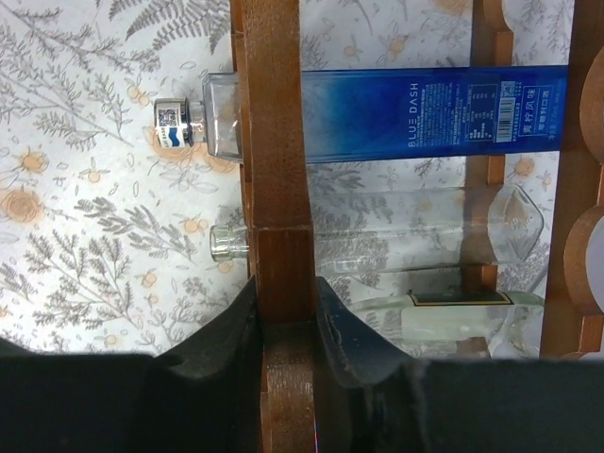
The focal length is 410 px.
How much further from the lens than point (563,193) is point (319,30), in centimeters? Round it. Answer in a sentence.
Answer:
Point (319,30) is more remote from the camera than point (563,193) by 11 cm.
How much further from the lens than point (268,104) is point (175,306), in centimeters? Round it. Answer in a sentence.
Answer:
Point (175,306) is more remote from the camera than point (268,104) by 26 cm.
How much further from the lens than point (317,80) is point (100,300), in centimeters? Round it. Answer in a sentence.
Answer:
Point (100,300) is more remote from the camera than point (317,80) by 14 cm.
Please estimate how far point (16,305) lies from point (319,30). (in centimeters) Round it. Answer in a sentence.
Answer:
From point (16,305) to point (319,30) it is 35 cm.
Along the viewing direction, how far away is point (16,305), in centimeters? Round it. Answer in a sentence.
Answer:
In this image, the depth of point (16,305) is roughly 35 cm.
